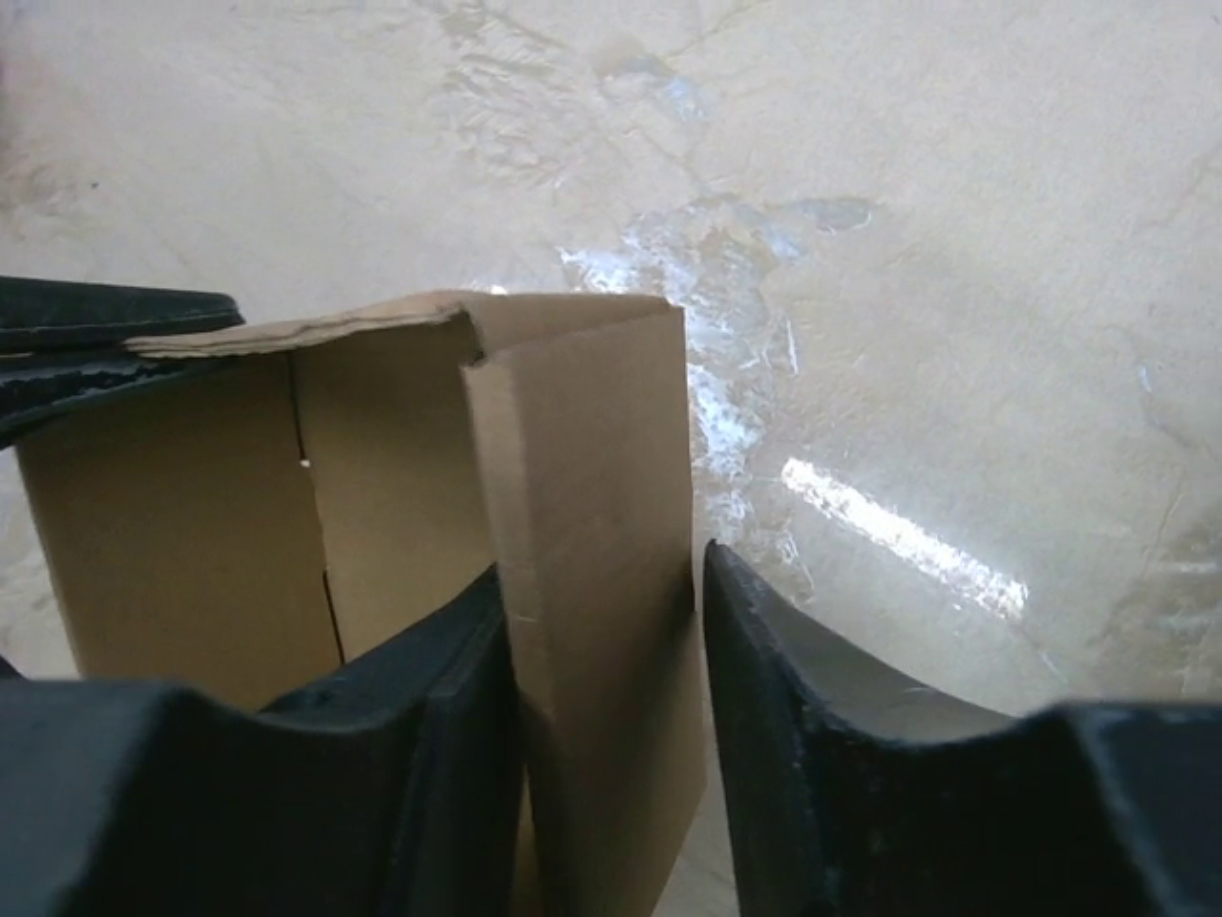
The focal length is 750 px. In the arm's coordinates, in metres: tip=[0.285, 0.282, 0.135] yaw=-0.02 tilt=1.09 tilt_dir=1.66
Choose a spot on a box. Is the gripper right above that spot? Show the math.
Box: at (252, 520)
Where the gripper would land: (619, 560)
Error right in the picture ≈ -0.091 m
Error up in the picture ≈ 0.011 m
Picture right, in the arm's axes = (cos(yaw), sin(yaw)) = (cos(-0.02), sin(-0.02)) = (1.000, -0.020)
Picture up, in the arm's axes = (-sin(yaw), cos(yaw)) = (0.020, 1.000)
Move = error right · picture right + error up · picture up = -0.091 · (1.000, -0.020) + 0.011 · (0.020, 1.000) = (-0.091, 0.013) m
Goal = tip + move = (0.285, 0.282) + (-0.091, 0.013) = (0.194, 0.295) m
Distance to move = √((-0.091)² + 0.013²) = 0.092 m
Lined up (within 0.02 m)? 0.092 ≥ 0.02, so no
